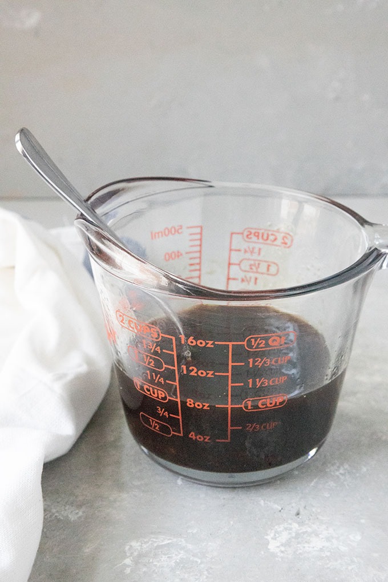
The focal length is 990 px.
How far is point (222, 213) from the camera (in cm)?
53.3
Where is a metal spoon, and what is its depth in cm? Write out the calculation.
Pixel: (58, 180)
Edge pixels: (16, 134), (122, 247)
Size in pixels = √((122 − 16)² + (247 − 134)²) = 155 px
Physical size ≈ 7.0 cm
Distance from the camera = focal length × physical size ÷ size in pixels = 990 × 7.0 ÷ 155 = 44.7 cm
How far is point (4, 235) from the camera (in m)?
0.586
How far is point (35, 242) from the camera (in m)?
0.578
